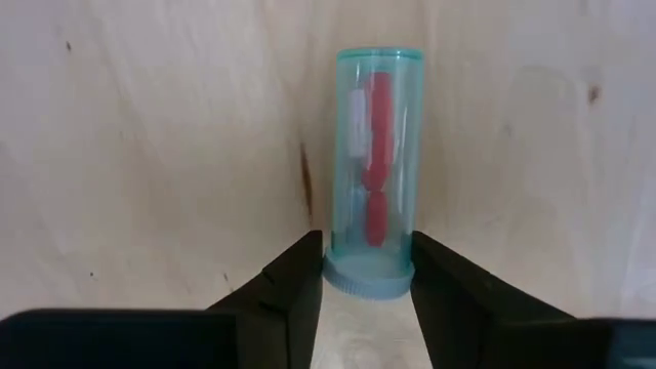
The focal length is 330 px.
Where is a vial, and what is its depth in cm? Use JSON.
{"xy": [367, 262], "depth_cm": 9.7}
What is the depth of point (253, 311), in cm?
5.8
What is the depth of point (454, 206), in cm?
10.9
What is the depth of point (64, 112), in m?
0.105
